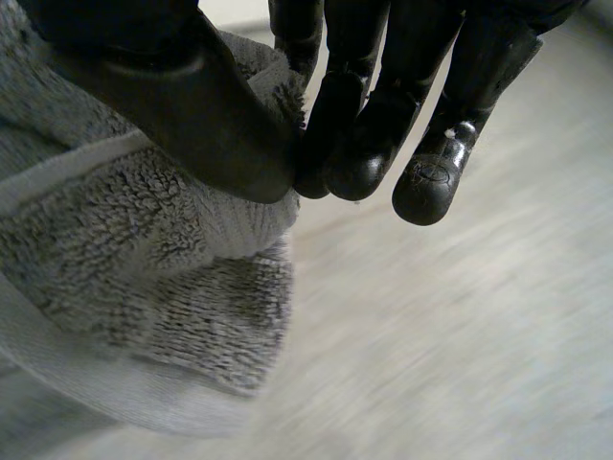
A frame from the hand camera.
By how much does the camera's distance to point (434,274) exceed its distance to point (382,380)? That's about 96 millimetres.
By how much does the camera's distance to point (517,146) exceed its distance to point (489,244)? That's about 132 millimetres.
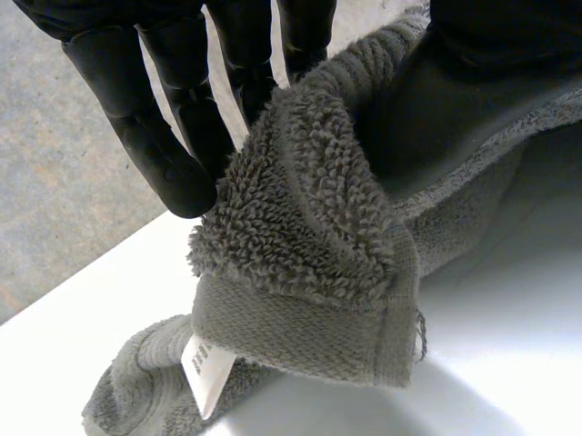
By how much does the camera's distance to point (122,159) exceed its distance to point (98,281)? That's about 86 millimetres.
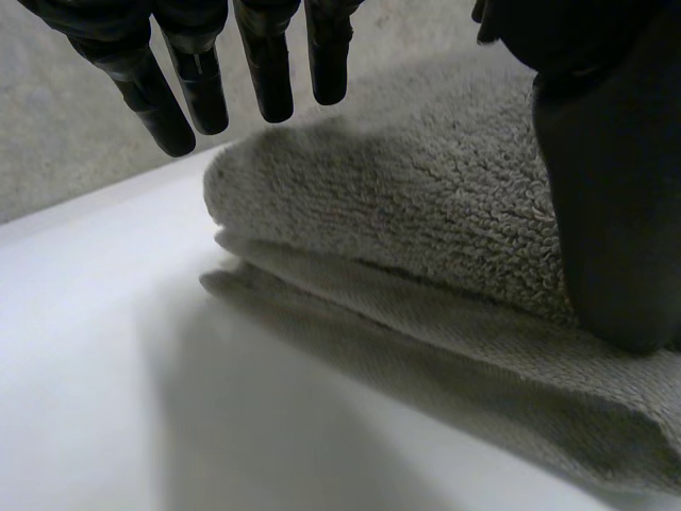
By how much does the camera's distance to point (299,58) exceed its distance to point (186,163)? That's about 93 millimetres.
